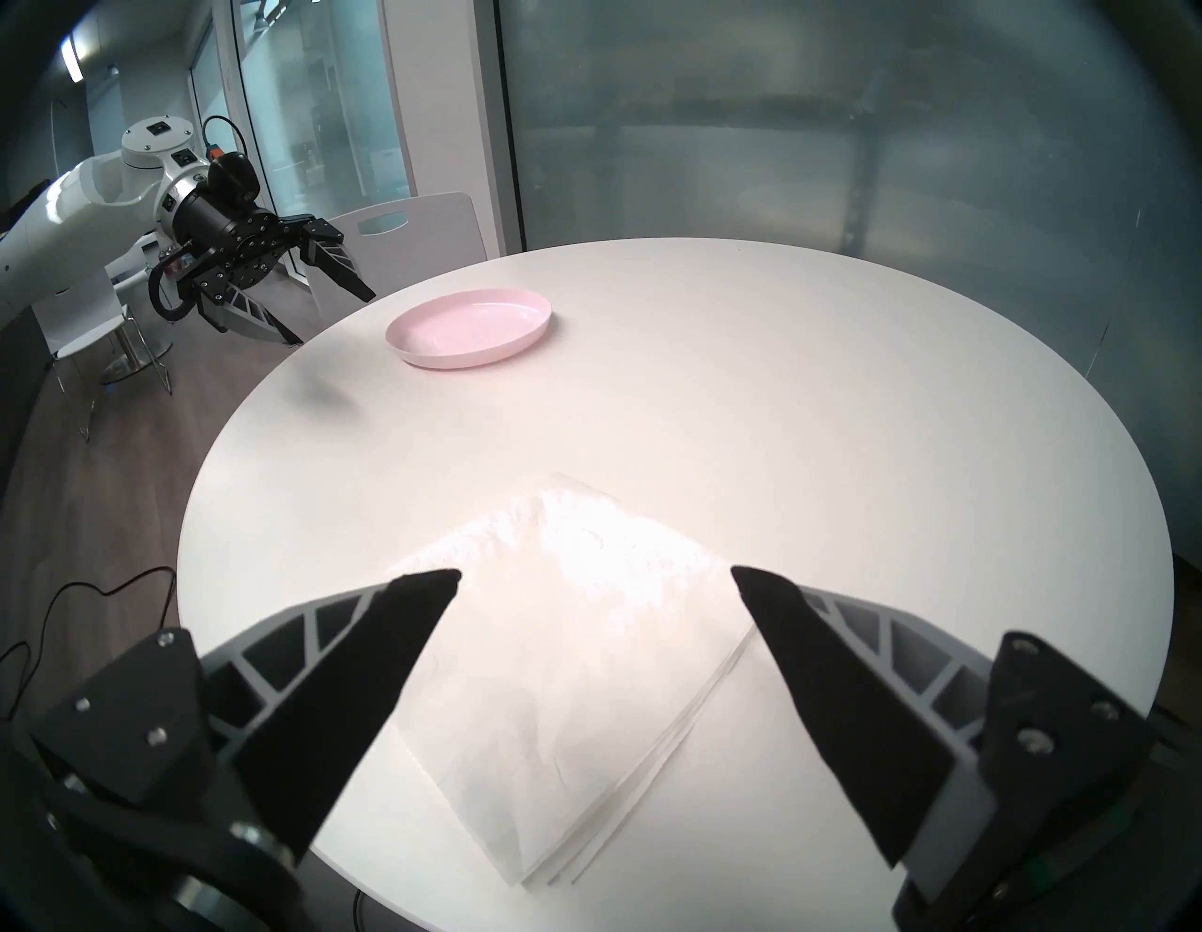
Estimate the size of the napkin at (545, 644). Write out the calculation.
Real span ≈ 17.6 cm
Edge pixels: (441, 789), (639, 515)
Span in the image = √((639 − 441)² + (789 − 515)²) = 338 px
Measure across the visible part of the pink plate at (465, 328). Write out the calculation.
Real span ≈ 18.4 cm
Edge pixels: (388, 342), (550, 315)
Span in the image = √((550 − 388)² + (342 − 315)²) = 164 px
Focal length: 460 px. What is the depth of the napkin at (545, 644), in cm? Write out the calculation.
Depth = focal length × real span / span in the image = 460 × 17.6 / 338 = 24.0 cm
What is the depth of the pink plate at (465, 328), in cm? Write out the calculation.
Depth = focal length × real span / span in the image = 460 × 18.4 / 164 = 51.6 cm
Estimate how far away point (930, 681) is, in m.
0.062
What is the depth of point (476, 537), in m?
0.277
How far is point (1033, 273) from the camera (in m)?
0.570
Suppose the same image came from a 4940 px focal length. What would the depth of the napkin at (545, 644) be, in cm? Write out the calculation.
Depth = focal length × real span / span in the image = 4940 × 17.6 / 338 = 257.2 cm
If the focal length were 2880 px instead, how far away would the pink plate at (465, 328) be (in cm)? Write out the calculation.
Depth = focal length × real span / span in the image = 2880 × 18.4 / 164 = 323.1 cm
